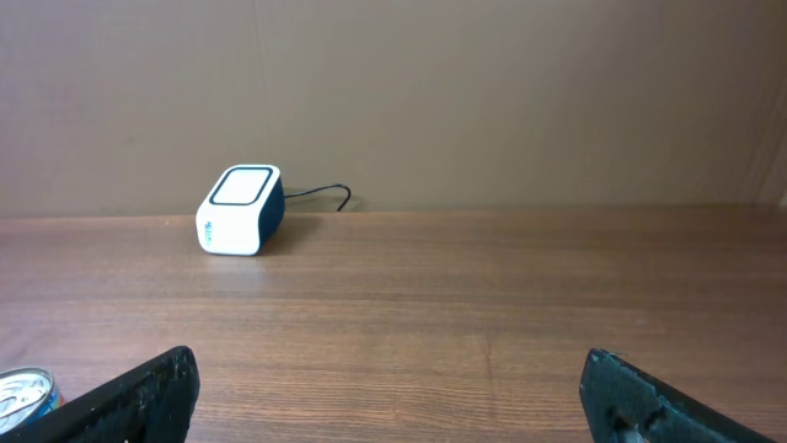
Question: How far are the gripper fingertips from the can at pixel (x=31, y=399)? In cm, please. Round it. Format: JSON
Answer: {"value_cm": 34}

